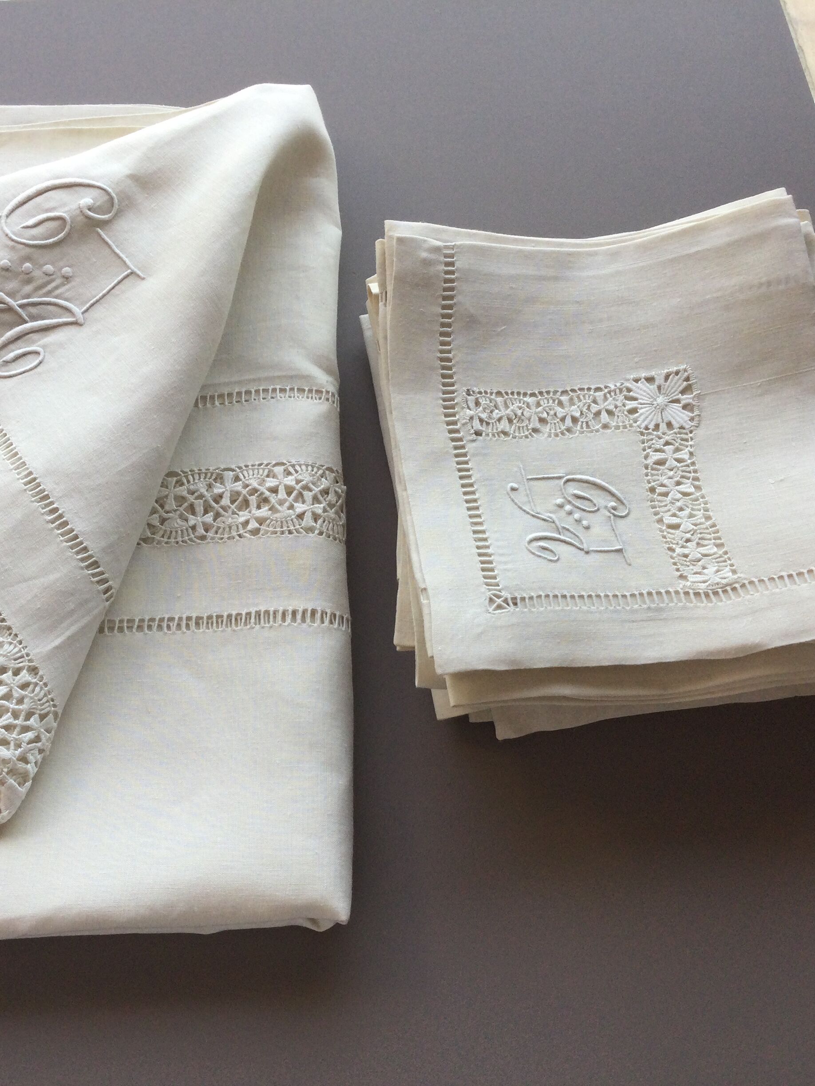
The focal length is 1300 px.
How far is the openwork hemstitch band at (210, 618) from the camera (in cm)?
60.5
